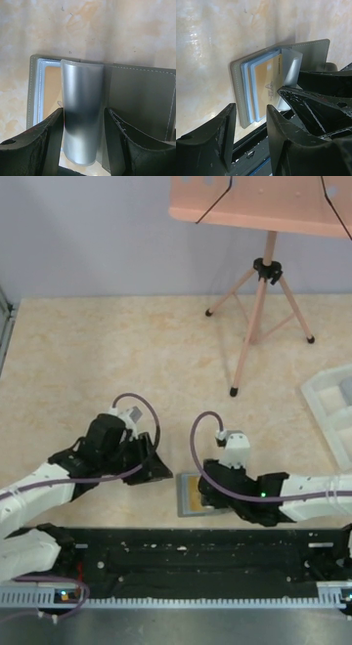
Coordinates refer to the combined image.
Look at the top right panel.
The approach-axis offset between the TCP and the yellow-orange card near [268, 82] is 68mm.
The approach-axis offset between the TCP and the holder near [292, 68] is 67mm.
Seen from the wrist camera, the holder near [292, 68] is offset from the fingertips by 53mm to the right.
